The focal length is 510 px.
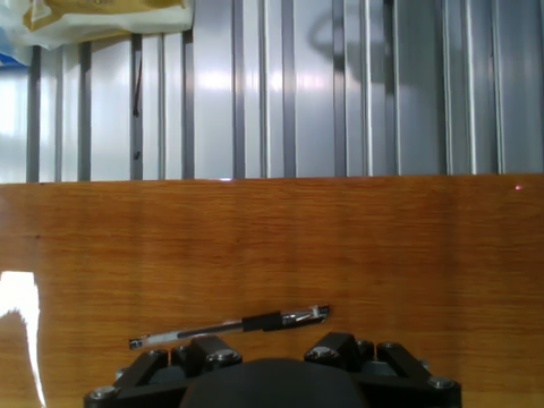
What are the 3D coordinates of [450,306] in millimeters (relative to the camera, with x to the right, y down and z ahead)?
(135, 78, 386)

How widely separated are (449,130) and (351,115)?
0.253ft

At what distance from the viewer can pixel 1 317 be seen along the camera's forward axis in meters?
0.395

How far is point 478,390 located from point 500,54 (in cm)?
25.9

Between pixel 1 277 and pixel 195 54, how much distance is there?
22.7 cm

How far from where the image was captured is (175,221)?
0.396m

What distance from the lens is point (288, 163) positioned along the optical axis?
15.72 inches

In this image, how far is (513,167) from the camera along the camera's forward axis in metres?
0.395

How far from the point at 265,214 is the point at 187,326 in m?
0.104

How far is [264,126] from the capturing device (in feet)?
1.317

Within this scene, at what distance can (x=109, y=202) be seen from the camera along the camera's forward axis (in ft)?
1.307

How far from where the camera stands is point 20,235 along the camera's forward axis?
1.308 ft

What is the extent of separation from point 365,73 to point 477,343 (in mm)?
224

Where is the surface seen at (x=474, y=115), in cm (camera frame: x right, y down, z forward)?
(15.8, -7.0, 39.9)

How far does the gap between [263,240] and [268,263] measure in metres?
0.018

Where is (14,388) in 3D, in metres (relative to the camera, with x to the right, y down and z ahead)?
(-0.194, 0.139, 0.392)

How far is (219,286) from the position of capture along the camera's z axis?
393 millimetres

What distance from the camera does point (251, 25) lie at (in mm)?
406
